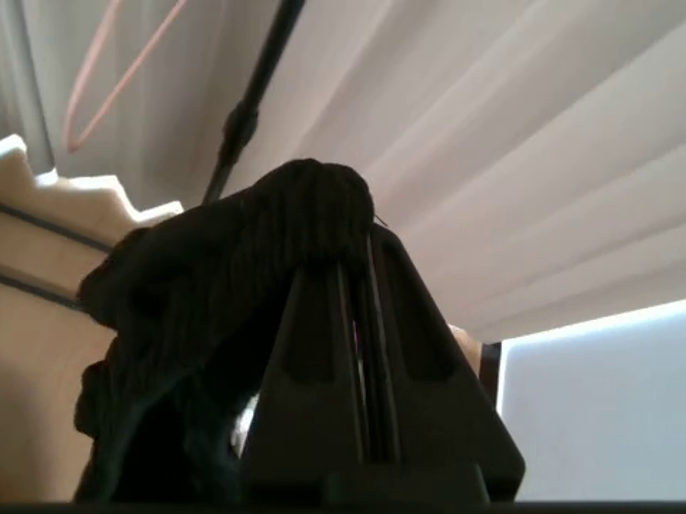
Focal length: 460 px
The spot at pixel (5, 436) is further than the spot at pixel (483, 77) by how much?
0.218 m.
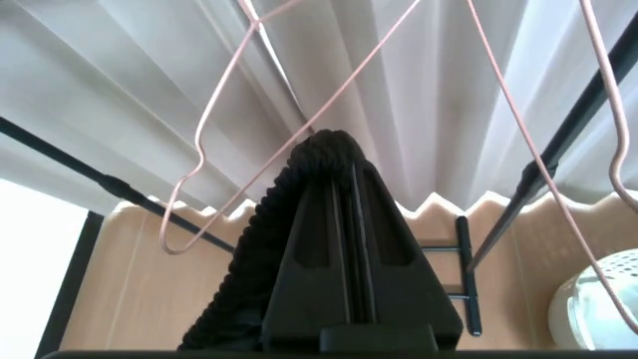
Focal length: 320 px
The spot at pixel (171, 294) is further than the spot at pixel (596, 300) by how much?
0.410 m.
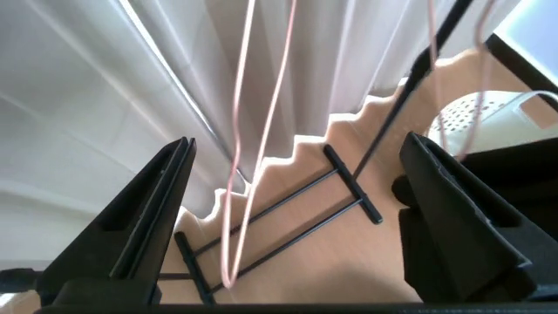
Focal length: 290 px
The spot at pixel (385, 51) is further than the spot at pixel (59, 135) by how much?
0.448 m.
